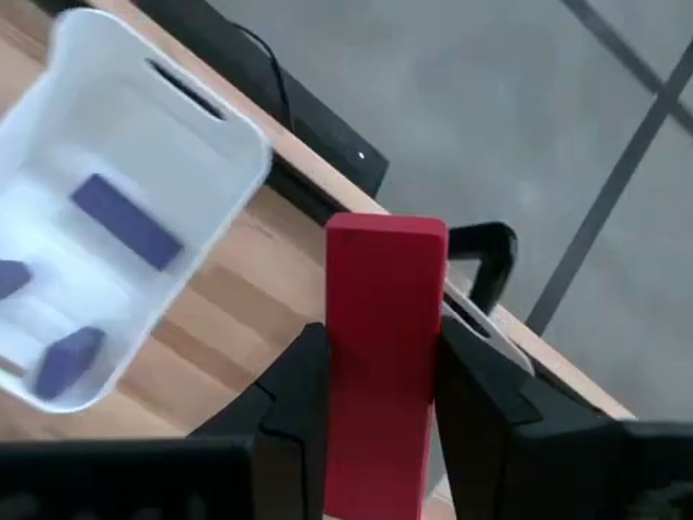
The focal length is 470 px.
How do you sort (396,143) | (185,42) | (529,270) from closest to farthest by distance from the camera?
(185,42)
(396,143)
(529,270)

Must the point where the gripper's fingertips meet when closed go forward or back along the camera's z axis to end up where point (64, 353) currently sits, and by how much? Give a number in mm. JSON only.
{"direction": "forward", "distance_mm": 134}

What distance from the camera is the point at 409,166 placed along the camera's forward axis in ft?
4.49

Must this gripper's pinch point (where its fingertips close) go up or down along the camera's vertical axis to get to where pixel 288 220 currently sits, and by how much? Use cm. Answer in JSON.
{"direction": "up", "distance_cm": 5.0}

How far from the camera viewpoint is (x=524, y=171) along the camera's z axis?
4.884 ft

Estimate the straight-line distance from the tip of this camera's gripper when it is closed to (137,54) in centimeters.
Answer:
25.7

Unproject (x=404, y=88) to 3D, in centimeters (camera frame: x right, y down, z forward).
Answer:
(16.9, -49.8, 136.8)

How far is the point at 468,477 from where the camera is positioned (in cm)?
7.1

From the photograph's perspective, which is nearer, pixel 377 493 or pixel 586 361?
pixel 377 493

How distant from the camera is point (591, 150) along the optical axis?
1.57 meters

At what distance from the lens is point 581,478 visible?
0.145ft

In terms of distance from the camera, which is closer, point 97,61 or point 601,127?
point 97,61

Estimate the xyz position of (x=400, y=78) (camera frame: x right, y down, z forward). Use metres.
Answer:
(0.156, -0.526, 1.364)

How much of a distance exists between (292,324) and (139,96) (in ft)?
0.66

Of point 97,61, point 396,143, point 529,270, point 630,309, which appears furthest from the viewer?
point 630,309

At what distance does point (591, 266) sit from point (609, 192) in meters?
0.26

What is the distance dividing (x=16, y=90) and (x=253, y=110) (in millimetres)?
161

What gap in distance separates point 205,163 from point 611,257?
5.226 ft

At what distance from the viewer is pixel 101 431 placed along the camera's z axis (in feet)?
1.04

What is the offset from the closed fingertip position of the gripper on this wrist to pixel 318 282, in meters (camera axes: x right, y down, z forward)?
(-0.030, -0.001, 0.261)

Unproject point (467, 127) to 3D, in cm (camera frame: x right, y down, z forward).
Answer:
(36.4, -40.0, 142.8)

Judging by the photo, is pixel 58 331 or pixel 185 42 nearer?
pixel 58 331

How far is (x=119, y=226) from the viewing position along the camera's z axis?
31.1 cm

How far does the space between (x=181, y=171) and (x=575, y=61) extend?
161.8cm

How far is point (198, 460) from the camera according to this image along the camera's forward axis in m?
0.04

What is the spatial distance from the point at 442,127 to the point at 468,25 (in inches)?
13.32

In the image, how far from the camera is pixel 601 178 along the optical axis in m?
1.58
